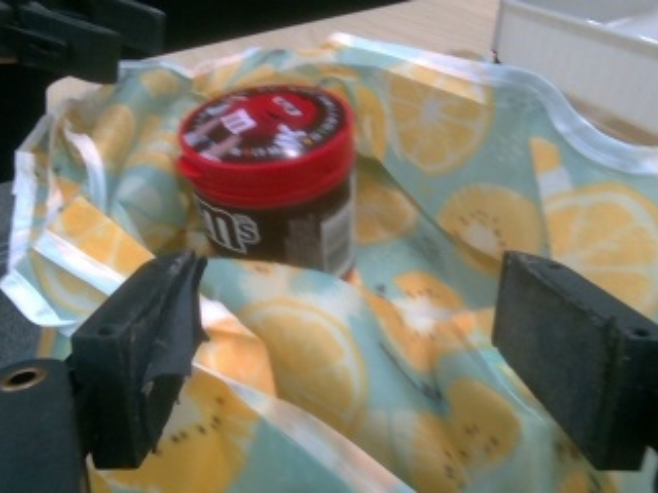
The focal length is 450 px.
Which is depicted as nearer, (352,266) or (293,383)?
(293,383)

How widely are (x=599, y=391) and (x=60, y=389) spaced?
0.08m

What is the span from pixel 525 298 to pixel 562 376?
0.053 ft

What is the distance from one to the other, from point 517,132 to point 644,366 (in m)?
0.12

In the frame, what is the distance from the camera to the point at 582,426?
2.95 inches

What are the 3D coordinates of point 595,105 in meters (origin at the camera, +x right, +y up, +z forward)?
(0.130, 0.069, 0.225)

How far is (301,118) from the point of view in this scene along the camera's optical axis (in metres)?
0.16

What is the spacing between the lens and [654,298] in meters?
0.10

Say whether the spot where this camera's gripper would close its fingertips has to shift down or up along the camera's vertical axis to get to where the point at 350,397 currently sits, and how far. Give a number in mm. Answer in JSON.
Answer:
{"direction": "down", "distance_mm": 36}

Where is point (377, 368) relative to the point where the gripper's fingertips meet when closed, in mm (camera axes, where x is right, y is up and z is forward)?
(11, -29, 17)

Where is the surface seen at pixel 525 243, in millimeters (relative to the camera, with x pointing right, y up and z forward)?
(71, 1, 166)

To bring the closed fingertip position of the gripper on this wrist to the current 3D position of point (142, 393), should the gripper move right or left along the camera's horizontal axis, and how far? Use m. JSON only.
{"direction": "left", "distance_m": 0.032}

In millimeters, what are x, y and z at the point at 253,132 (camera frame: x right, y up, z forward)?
(-26, 39, 150)

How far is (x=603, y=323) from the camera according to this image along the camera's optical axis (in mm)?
71

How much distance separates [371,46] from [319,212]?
0.09 meters

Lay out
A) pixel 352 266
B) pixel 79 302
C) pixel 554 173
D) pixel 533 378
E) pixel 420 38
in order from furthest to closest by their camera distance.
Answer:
pixel 420 38 → pixel 352 266 → pixel 554 173 → pixel 79 302 → pixel 533 378

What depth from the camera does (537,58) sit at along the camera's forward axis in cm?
24.4

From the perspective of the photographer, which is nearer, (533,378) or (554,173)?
(533,378)

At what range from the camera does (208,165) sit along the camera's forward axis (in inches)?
5.61

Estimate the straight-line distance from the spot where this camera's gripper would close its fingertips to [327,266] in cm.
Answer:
6.4

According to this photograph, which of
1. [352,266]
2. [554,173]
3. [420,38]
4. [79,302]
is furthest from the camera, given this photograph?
[420,38]

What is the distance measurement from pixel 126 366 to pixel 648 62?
0.23 m

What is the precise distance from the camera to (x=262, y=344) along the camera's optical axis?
13.0 cm

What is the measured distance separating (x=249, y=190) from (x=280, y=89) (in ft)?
0.18

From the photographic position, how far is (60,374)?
0.196 ft

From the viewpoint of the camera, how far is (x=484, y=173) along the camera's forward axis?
18.0 cm
